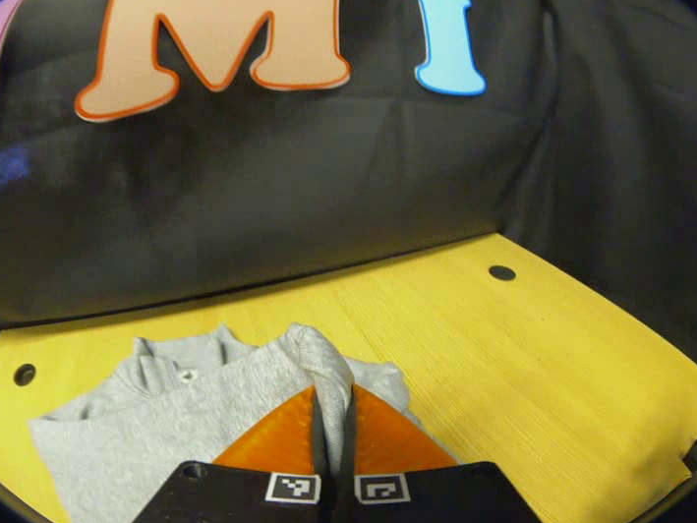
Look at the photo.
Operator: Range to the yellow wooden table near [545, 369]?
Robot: 31.8 centimetres
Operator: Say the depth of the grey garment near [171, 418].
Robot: 23.7 centimetres
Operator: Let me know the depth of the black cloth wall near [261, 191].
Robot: 38.2 centimetres
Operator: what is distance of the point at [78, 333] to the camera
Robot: 33.5 centimetres
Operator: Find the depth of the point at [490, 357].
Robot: 34.6 centimetres
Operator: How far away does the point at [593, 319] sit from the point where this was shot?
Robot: 38.8 centimetres
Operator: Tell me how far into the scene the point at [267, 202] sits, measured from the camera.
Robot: 39.5 centimetres
